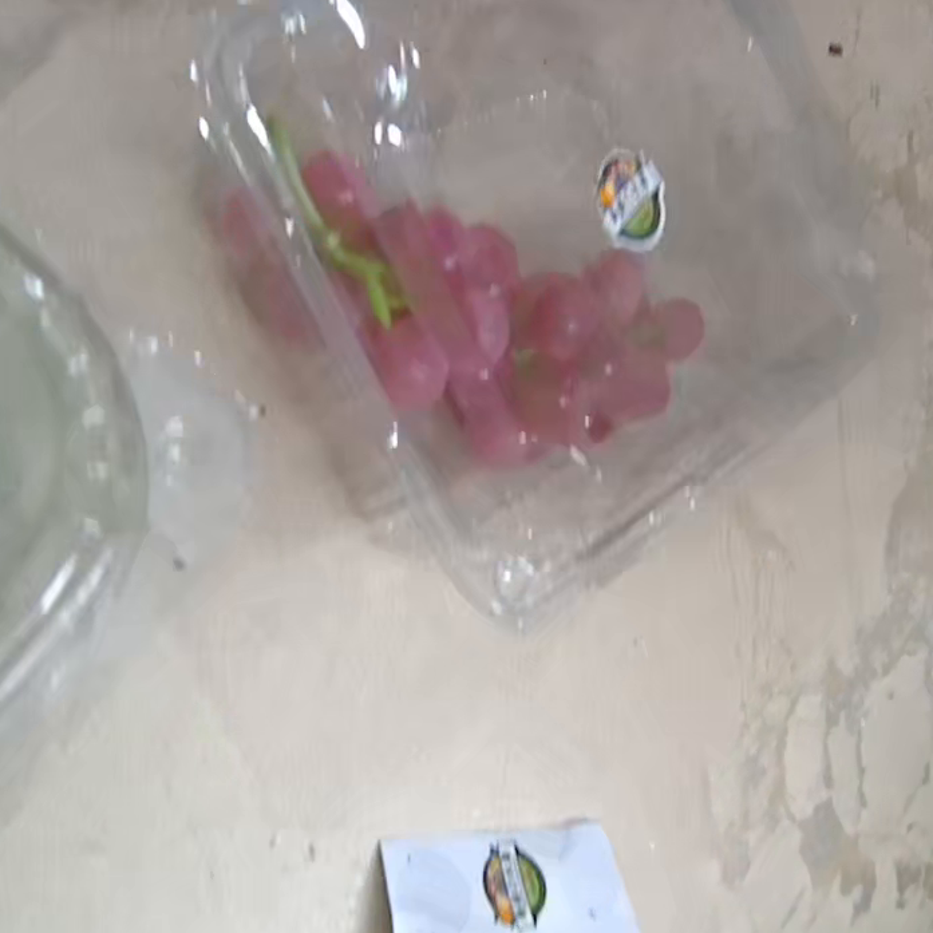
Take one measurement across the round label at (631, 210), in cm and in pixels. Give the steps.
Actual span ≈ 2.3 cm
Edges: (631, 151), (631, 250)
Span in pixels = 250 - 151 = 99 px
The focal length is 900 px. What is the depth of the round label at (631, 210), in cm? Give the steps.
Depth = focal length × actual span / span in pixels = 900 × 2.3 / 99 = 20.9 cm
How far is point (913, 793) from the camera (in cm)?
36.0
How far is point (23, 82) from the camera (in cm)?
20.3
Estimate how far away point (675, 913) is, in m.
0.285
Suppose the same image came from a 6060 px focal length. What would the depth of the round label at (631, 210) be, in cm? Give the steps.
Depth = focal length × actual span / span in pixels = 6060 × 2.3 / 99 = 140.8 cm
